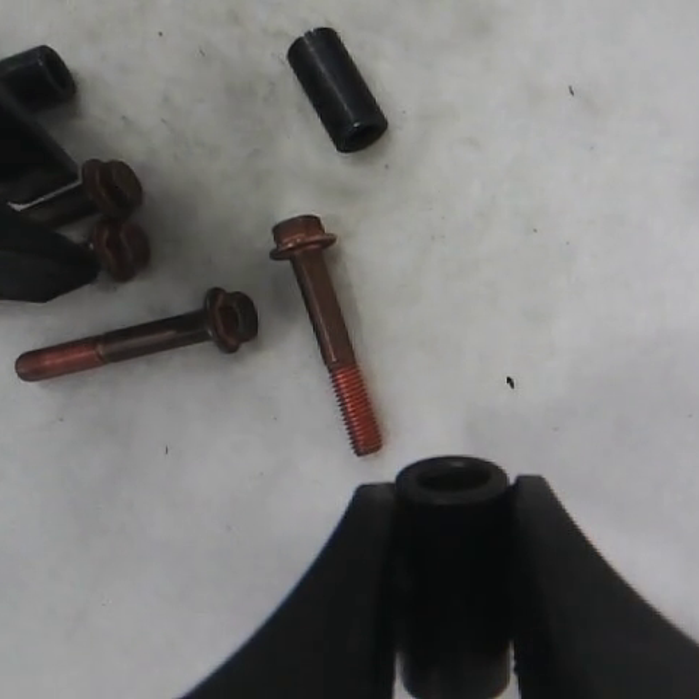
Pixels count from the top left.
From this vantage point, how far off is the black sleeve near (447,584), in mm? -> Roughly 101mm from the viewpoint.
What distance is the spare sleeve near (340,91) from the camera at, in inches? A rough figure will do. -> The spare sleeve near (340,91) sits about 8in away.
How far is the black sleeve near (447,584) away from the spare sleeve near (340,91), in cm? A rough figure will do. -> Just about 15cm.
